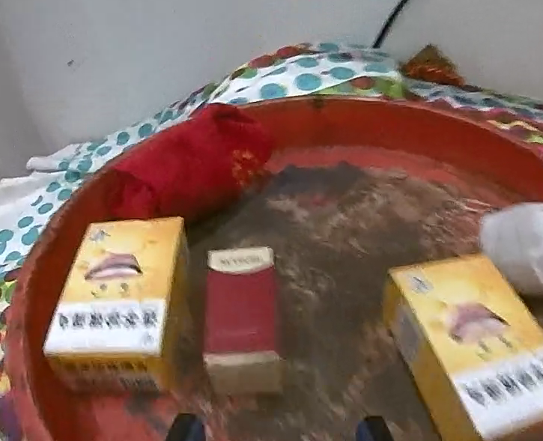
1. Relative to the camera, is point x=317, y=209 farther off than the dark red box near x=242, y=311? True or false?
True.
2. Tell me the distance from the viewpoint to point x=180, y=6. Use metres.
About 0.538 m.
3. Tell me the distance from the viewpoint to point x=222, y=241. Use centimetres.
About 26.2 cm.
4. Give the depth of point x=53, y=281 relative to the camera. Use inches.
About 8.1 in.
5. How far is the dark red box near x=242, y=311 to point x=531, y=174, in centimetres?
About 21.9 cm.
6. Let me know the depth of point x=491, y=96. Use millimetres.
About 445 mm.
